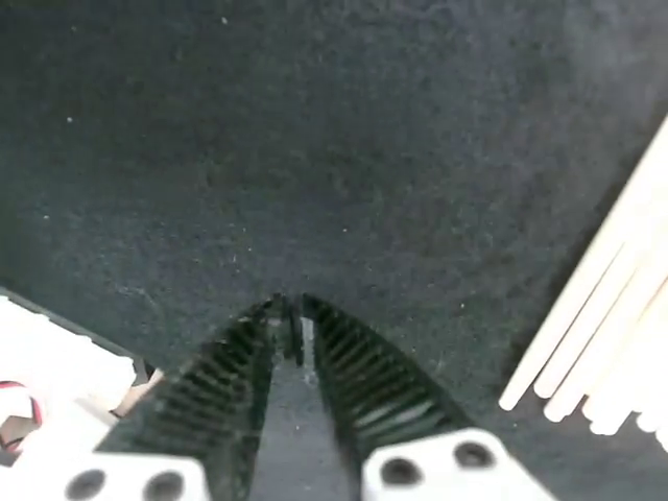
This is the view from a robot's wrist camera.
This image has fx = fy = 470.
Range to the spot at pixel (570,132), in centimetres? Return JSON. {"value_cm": 10.6}
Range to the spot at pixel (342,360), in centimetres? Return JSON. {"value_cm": 10.6}
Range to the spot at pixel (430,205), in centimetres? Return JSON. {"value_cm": 12.0}
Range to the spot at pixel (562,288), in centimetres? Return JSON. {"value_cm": 12.7}
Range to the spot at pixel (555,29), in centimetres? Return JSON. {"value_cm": 9.6}
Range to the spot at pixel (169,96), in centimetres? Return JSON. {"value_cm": 11.5}
